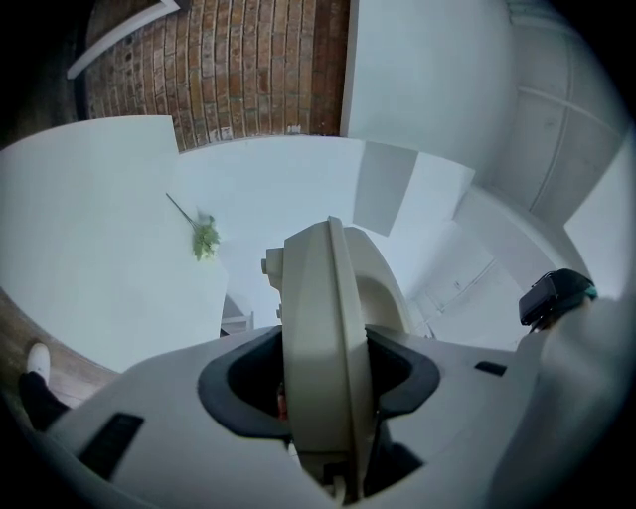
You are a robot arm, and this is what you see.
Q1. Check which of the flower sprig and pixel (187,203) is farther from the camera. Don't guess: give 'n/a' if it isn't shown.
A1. The flower sprig, I'd say.

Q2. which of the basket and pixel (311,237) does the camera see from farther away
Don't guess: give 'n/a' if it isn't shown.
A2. n/a

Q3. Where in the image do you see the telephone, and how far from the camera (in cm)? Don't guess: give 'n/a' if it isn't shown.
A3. n/a

